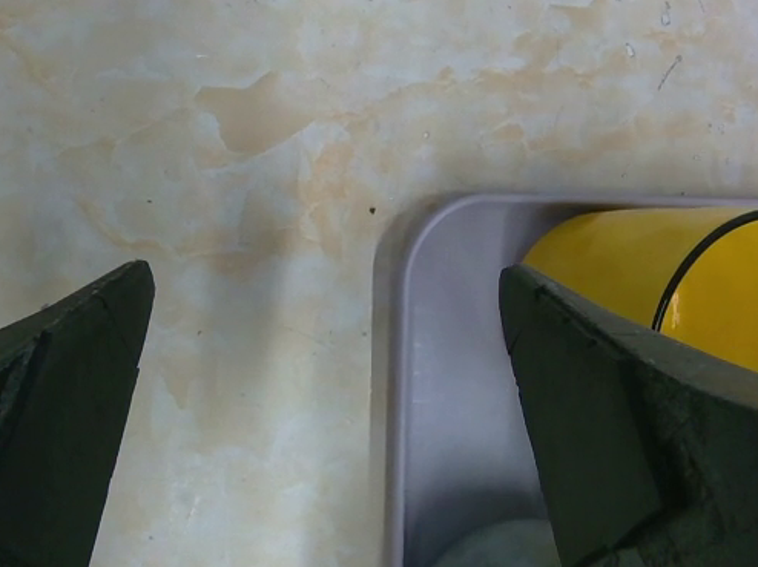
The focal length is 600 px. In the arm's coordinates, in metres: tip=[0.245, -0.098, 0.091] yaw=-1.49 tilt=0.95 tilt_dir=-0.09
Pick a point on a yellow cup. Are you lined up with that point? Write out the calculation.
Yellow cup: at (711, 278)
Going straight down, the gripper lands at: (282, 267)
Gap right in the image ≈ 0.163 m
Gap up in the image ≈ -0.005 m
Image right, in the arm's axes = (cos(yaw), sin(yaw)) = (cos(-1.49), sin(-1.49)) = (0.081, -0.997)
Image up, in the arm's axes = (-sin(yaw), cos(yaw)) = (0.997, 0.081)
Move = gap right × image right + gap up × image up = 0.163 × (0.081, -0.997) + (-0.005) × (0.997, 0.081) = (0.008, -0.163) m
New position = tip + move = (0.245, -0.098) + (0.008, -0.163) = (0.253, -0.261) m
Distance to move = √(0.008² + (-0.163)²) = 0.163 m
Lined up (within 0.02 m)? 0.163 ≥ 0.02, so no
